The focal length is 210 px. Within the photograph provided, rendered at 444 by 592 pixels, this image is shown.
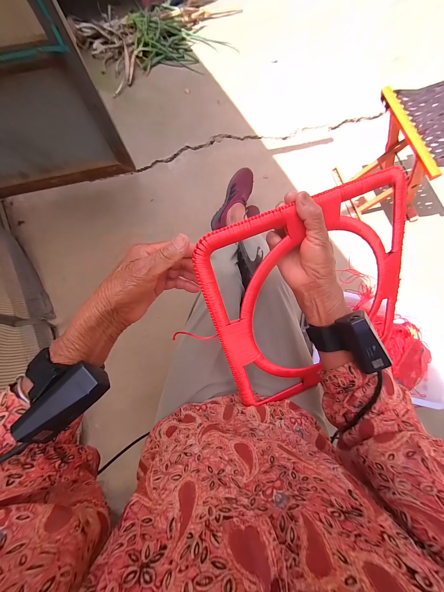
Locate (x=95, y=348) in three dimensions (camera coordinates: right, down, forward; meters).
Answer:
(-0.135, 0.056, 0.227)

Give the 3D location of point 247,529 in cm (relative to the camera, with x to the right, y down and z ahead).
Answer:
(2.1, 19.0, 17.4)

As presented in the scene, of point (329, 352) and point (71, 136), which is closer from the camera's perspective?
point (329, 352)

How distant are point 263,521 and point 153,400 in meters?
0.712

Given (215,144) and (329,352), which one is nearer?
(329,352)

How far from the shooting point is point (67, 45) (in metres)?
0.523

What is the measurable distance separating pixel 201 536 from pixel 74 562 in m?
0.104

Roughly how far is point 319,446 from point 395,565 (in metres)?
0.218

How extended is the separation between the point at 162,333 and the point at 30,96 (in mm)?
833

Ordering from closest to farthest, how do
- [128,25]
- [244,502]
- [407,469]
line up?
[244,502] → [407,469] → [128,25]

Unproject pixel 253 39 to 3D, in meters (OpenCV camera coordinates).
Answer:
(0.169, -1.384, 1.155)

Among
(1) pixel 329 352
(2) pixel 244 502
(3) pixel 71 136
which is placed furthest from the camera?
(3) pixel 71 136

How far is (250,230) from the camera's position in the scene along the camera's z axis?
0.259 metres

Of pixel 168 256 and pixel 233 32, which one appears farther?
pixel 233 32

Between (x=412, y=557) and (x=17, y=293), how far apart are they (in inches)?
43.15

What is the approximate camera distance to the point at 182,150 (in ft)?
3.261

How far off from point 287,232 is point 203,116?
110.8cm

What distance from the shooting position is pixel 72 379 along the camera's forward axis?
0.186m

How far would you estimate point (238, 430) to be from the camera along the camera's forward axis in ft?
1.076

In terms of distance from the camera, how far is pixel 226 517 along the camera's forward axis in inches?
7.23

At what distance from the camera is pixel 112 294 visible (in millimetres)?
218

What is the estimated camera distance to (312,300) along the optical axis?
0.949ft

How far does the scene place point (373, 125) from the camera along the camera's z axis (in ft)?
3.407
